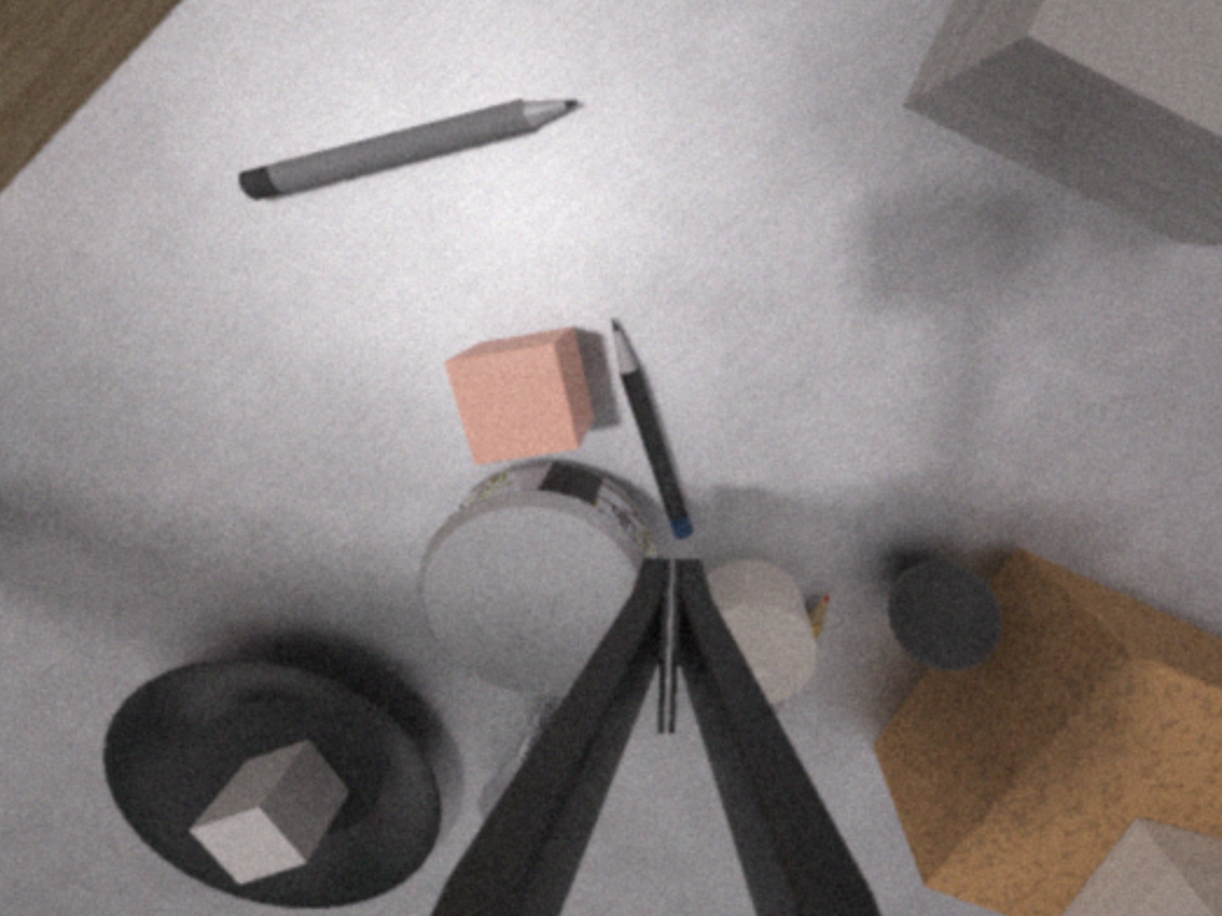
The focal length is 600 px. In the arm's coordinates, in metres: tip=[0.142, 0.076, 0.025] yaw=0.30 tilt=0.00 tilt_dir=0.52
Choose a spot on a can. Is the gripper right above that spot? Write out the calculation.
Can: at (531, 573)
Going straight down, the gripper lands at: (674, 498)
Gap right in the picture ≈ -0.048 m
Gap up in the picture ≈ -0.017 m
Picture right, in the arm's axes = (cos(yaw), sin(yaw)) = (cos(0.30), sin(0.30)) = (0.955, 0.296)
Picture up, in the arm's axes = (-sin(yaw), cos(yaw)) = (-0.296, 0.955)
Move = gap right * picture right + gap up * picture up = -0.048 * (0.955, 0.296) + (-0.017) * (-0.296, 0.955) = (-0.041, -0.030) m
Target = tip + move = (0.142, 0.076) + (-0.041, -0.030) = (0.101, 0.046) m
Distance to move = sqrt((-0.041)^2 + (-0.030)^2) = 0.051 m
Lined up (within 0.02 m)? 0.051 >= 0.02, so no
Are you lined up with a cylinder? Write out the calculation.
Cylinder: at (767, 625)
Going straight down, the gripper lands at: (674, 498)
Gap right in the picture ≈ 0.035 m
Gap up in the picture ≈ -0.038 m
Picture right, in the arm's axes = (cos(yaw), sin(yaw)) = (cos(0.30), sin(0.30)) = (0.955, 0.296)
Picture up, in the arm's axes = (-sin(yaw), cos(yaw)) = (-0.296, 0.955)
Move = gap right * picture right + gap up * picture up = 0.035 * (0.955, 0.296) + (-0.038) * (-0.296, 0.955) = (0.045, -0.026) m
Target = tip + move = (0.142, 0.076) + (0.045, -0.026) = (0.187, 0.050) m
Distance to move = sqrt(0.045^2 + (-0.026)^2) = 0.052 m
Lined up (within 0.02 m)? 0.052 >= 0.02, so no
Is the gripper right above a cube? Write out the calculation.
Cube: at (522, 396)
Going straight down, the gripper lands at: (674, 498)
Gap right in the picture ≈ -0.048 m
Gap up in the picture ≈ 0.045 m
Picture right, in the arm's axes = (cos(yaw), sin(yaw)) = (cos(0.30), sin(0.30)) = (0.955, 0.296)
Picture up, in the arm's axes = (-sin(yaw), cos(yaw)) = (-0.296, 0.955)
Move = gap right * picture right + gap up * picture up = -0.048 * (0.955, 0.296) + 0.045 * (-0.296, 0.955) = (-0.059, 0.029) m
Target = tip + move = (0.142, 0.076) + (-0.059, 0.029) = (0.083, 0.105) m
Distance to move = sqrt((-0.059)^2 + 0.029^2) = 0.066 m
Lined up (within 0.02 m)? 0.066 >= 0.02, so no
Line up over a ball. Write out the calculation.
Ball: at (945, 615)
Going straight down, the gripper lands at: (674, 498)
Gap right in the picture ≈ 0.096 m
Gap up in the picture ≈ -0.029 m
Picture right, in the arm's axes = (cos(yaw), sin(yaw)) = (cos(0.30), sin(0.30)) = (0.955, 0.296)
Picture up, in the arm's axes = (-sin(yaw), cos(yaw)) = (-0.296, 0.955)
Move = gap right * picture right + gap up * picture up = 0.096 * (0.955, 0.296) + (-0.029) * (-0.296, 0.955) = (0.100, 0.001) m
Target = tip + move = (0.142, 0.076) + (0.100, 0.001) = (0.242, 0.077) m
Distance to move = sqrt(0.100^2 + 0.001^2) = 0.100 m
Lined up to begin with (within 0.02 m)? 0.100 >= 0.02, so no
